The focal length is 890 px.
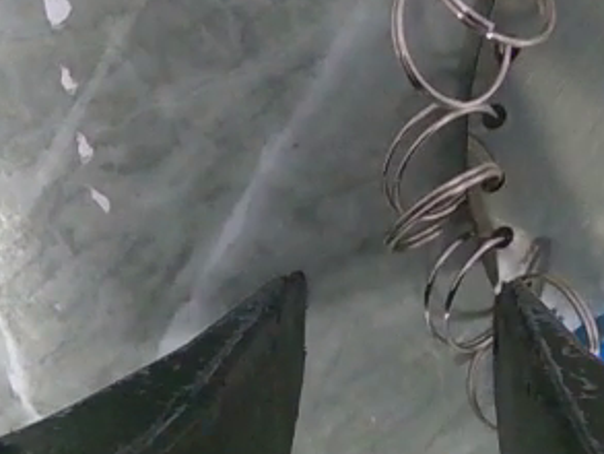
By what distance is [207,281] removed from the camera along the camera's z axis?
0.494 feet

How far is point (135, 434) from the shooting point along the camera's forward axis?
8.5 cm

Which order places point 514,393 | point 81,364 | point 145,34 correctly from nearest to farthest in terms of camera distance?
1. point 514,393
2. point 145,34
3. point 81,364

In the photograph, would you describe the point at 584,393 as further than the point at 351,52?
No

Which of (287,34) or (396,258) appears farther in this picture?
(396,258)

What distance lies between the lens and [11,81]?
0.129 metres

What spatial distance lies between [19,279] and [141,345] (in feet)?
0.074

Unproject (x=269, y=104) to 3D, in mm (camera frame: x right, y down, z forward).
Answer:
(-5, -19, 138)

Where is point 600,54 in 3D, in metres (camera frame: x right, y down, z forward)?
(0.049, -0.028, 0.139)

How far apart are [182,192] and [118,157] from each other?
0.011 metres

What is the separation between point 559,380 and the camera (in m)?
0.094

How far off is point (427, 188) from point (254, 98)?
0.034 meters

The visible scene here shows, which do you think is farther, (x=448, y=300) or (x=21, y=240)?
(x=448, y=300)

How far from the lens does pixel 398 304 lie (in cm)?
16.1

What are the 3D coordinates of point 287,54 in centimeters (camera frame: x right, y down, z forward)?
(-0.2, -2.6, 13.5)

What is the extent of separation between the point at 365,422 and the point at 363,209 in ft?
0.152

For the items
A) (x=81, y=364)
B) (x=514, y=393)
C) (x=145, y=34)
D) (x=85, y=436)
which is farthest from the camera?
(x=81, y=364)

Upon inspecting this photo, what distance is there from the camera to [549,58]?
13.8 cm

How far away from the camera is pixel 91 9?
0.127 metres

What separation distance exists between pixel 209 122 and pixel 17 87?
1.06 inches

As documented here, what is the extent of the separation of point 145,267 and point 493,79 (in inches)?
2.48

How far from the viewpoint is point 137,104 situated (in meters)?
0.134

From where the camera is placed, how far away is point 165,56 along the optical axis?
0.132 m
